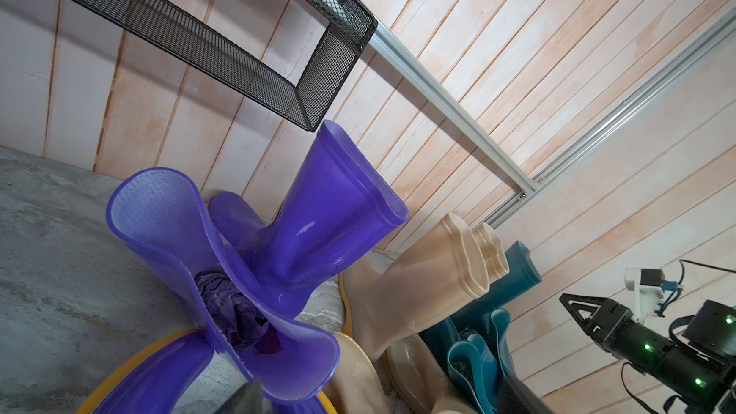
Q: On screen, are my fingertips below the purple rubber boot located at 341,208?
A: Yes.
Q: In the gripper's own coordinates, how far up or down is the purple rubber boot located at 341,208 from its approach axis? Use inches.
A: The up/down offset of the purple rubber boot located at 341,208 from the tool axis, in the gripper frame, is 1.8 inches down.
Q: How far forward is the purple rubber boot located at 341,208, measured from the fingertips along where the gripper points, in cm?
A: The approach depth from the fingertips to the purple rubber boot located at 341,208 is about 25.6 centimeters.
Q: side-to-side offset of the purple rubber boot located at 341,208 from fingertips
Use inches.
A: Measured sideways from the fingers, the position of the purple rubber boot located at 341,208 is 1.9 inches left.
